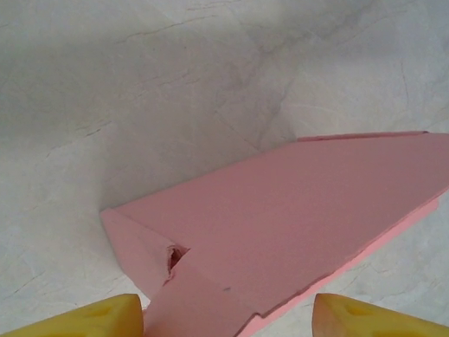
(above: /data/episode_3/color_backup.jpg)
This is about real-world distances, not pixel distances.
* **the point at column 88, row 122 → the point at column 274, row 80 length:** 13.8 centimetres.
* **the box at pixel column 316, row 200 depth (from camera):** 12.0 centimetres.
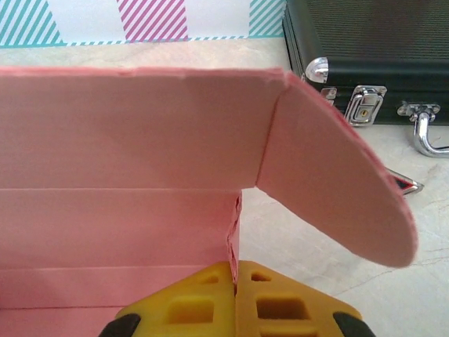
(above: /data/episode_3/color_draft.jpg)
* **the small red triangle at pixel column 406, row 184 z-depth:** 23.7 centimetres.
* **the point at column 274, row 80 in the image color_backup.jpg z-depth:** 25.7 centimetres.
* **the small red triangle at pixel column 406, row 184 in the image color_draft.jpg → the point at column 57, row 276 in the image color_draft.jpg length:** 24.2 centimetres.
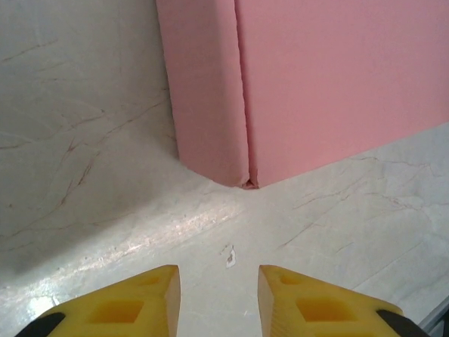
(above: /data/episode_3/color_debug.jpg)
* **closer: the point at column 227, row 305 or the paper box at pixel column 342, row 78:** The paper box at pixel column 342, row 78.
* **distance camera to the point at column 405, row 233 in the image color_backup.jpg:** 33.4 centimetres.
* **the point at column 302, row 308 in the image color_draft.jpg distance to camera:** 6.8 centimetres.
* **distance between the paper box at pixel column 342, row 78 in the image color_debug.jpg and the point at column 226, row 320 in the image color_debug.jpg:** 12.6 centimetres.
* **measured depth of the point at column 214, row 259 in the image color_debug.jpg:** 14.0 centimetres.
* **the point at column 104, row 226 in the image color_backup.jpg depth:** 18.9 centimetres.
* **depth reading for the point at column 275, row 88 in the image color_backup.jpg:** 25.8 centimetres.
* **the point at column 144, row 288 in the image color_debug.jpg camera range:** 7.4 centimetres.
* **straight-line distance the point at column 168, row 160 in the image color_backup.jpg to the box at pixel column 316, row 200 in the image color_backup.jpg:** 11.7 centimetres.
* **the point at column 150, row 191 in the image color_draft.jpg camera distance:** 9.5 centimetres.
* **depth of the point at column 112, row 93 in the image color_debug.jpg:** 10.3 centimetres.
